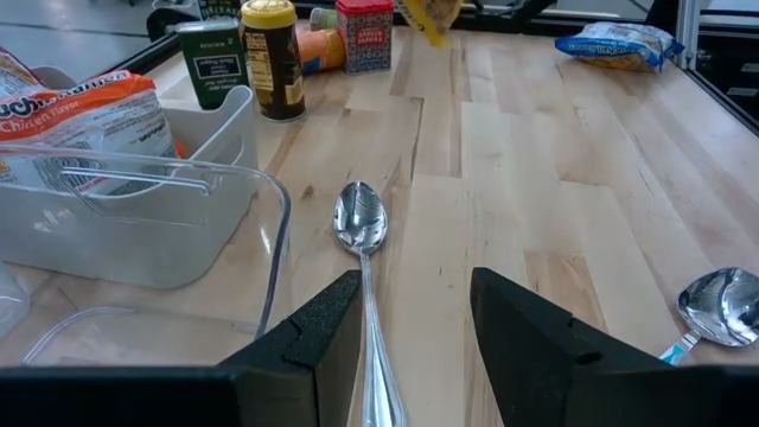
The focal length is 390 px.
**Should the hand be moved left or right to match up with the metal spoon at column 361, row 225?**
left

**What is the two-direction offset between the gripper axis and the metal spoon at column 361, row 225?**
2.6 cm left, then 4.3 cm down

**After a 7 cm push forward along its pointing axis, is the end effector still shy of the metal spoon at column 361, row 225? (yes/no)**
yes

